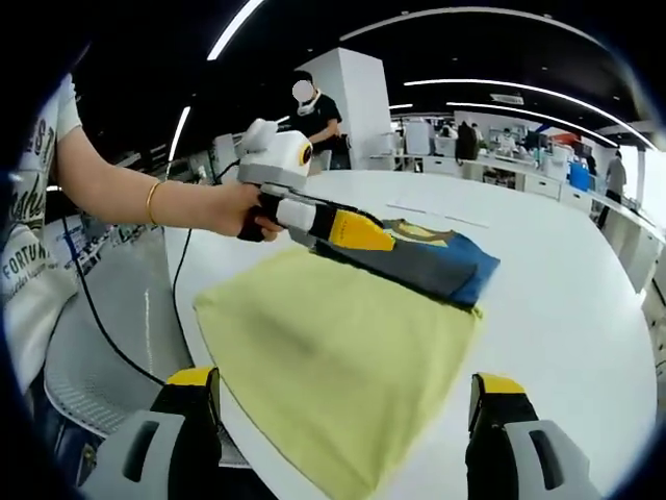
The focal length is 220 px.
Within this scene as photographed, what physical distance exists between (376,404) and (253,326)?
0.174 metres

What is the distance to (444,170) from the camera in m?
2.026

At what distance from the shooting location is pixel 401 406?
0.150 metres

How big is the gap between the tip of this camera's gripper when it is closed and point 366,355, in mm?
78

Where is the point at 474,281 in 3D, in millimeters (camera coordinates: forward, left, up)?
(256, -175, -17)

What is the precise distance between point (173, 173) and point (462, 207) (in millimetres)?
6310

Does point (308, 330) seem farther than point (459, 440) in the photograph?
Yes

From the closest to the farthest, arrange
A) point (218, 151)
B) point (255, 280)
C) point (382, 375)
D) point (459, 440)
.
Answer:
point (459, 440) < point (382, 375) < point (255, 280) < point (218, 151)

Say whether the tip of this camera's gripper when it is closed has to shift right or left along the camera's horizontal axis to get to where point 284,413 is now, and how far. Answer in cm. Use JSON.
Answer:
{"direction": "left", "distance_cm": 6.1}

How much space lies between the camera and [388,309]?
247 millimetres

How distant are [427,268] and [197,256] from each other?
537mm

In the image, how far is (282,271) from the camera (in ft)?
1.150

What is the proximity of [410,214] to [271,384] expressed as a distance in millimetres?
478

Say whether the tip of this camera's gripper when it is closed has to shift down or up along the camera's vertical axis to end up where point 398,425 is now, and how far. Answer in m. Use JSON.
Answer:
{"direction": "down", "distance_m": 0.066}

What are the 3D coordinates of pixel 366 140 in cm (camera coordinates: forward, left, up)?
(274.7, -35.3, 183.6)

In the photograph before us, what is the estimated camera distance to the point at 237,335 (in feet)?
0.794

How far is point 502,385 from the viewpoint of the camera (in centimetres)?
7.1

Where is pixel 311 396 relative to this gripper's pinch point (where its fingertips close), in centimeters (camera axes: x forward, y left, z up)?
(4.3, 3.8, -5.7)

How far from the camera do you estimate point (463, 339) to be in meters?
0.191

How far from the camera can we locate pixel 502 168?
1.653m

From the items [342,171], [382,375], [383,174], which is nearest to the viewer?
[382,375]

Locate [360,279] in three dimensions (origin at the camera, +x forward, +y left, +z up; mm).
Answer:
(303, -26, -15)

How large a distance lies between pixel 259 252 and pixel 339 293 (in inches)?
9.34

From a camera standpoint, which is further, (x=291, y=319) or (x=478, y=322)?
(x=291, y=319)

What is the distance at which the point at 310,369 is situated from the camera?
0.195m

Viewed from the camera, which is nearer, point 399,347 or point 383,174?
point 399,347

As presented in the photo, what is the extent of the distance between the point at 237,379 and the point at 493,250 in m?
0.432
